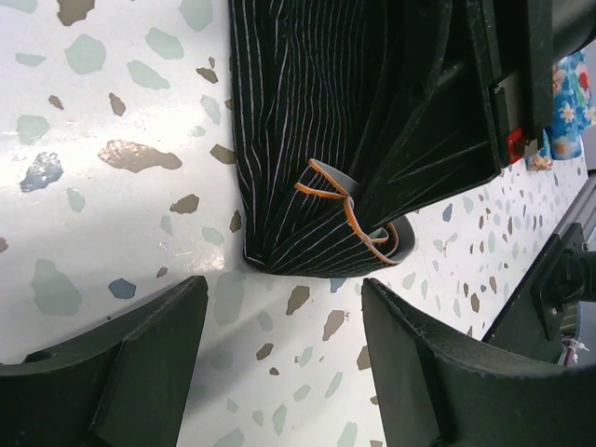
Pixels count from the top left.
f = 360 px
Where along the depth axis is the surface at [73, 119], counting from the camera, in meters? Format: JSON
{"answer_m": 0.130}
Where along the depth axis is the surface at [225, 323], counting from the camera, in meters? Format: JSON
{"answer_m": 0.165}
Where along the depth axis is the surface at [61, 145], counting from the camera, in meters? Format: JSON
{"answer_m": 0.127}
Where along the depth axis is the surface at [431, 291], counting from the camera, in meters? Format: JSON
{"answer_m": 0.276}
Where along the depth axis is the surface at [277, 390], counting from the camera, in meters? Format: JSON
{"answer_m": 0.181}
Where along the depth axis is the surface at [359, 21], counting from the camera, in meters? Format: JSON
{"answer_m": 0.215}
